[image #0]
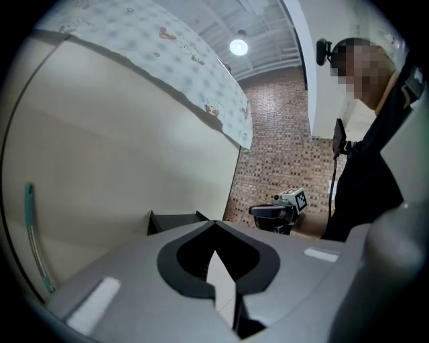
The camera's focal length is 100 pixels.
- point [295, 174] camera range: 153.3 centimeters
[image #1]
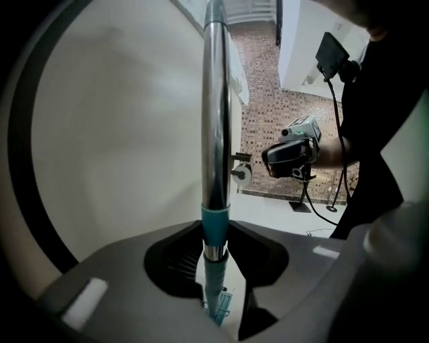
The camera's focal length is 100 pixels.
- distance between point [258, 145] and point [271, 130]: 44.4 centimeters
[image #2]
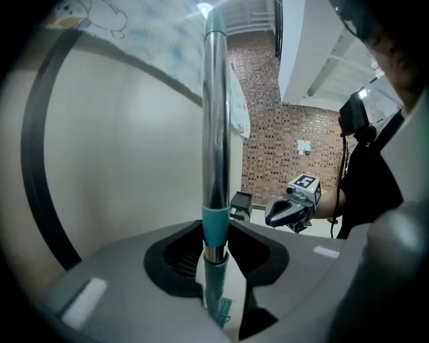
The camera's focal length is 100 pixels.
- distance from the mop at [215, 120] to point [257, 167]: 229.6 centimeters
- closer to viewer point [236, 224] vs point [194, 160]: point [236, 224]
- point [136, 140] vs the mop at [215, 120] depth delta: 2.8 centimeters
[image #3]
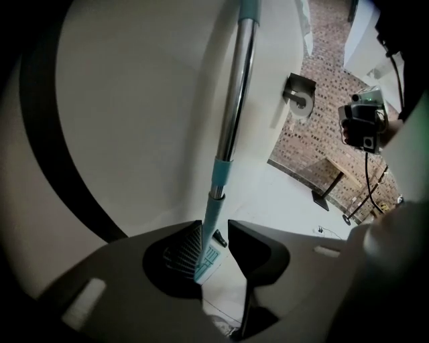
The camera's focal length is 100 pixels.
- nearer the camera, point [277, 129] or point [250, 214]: point [277, 129]
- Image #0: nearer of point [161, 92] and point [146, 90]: point [146, 90]
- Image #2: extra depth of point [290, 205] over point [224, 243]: 12.8 centimeters
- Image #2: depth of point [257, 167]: 216.0 centimeters
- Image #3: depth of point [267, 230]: 6.5 centimeters
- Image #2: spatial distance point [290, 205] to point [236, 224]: 21.6 centimeters
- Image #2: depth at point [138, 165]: 10.5 centimeters
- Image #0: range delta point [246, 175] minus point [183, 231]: 201.6 centimeters
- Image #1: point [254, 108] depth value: 191.4 centimeters
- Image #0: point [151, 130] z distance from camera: 23.0 centimeters
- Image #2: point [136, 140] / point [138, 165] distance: 2.9 centimeters
